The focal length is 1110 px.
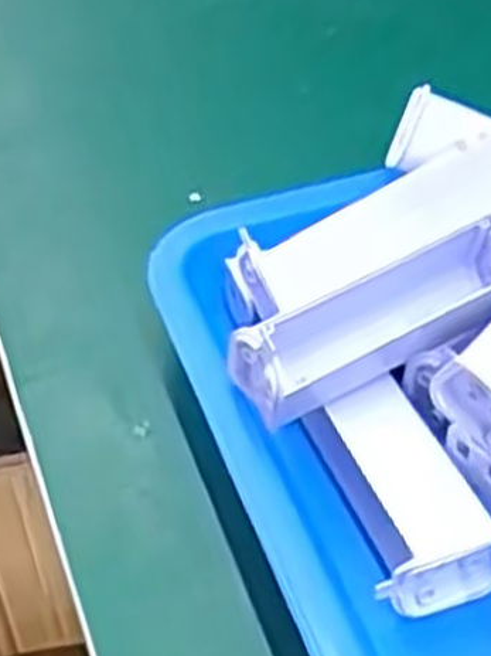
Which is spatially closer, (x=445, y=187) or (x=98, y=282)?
(x=445, y=187)

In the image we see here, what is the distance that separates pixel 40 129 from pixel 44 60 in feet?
0.194

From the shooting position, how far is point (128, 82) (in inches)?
22.86

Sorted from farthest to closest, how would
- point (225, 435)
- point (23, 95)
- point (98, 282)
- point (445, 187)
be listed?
point (23, 95), point (98, 282), point (445, 187), point (225, 435)

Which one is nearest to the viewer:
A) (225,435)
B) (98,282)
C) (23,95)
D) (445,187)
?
(225,435)

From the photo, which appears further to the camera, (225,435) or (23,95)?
(23,95)

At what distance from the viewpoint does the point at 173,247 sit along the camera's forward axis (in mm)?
429

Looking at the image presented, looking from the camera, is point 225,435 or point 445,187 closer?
point 225,435

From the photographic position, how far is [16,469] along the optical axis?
31.19 inches

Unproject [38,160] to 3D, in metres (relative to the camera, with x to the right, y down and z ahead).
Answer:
(-0.099, -0.080, 0.535)

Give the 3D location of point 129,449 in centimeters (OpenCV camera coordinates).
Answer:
(-4.1, 4.3, 39.4)

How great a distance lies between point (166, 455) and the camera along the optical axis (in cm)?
38.9

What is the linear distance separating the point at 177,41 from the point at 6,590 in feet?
1.384

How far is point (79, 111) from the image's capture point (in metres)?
0.567

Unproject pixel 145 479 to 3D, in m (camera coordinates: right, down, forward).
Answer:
(-0.035, 0.052, 0.385)

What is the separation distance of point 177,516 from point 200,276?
104mm

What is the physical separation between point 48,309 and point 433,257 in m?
0.161

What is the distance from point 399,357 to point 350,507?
0.052 meters

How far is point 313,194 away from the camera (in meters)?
0.448

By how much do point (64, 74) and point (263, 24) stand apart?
134mm

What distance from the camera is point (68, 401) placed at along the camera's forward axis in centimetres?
41.6

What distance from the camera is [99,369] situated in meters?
0.428

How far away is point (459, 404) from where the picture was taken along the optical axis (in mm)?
349
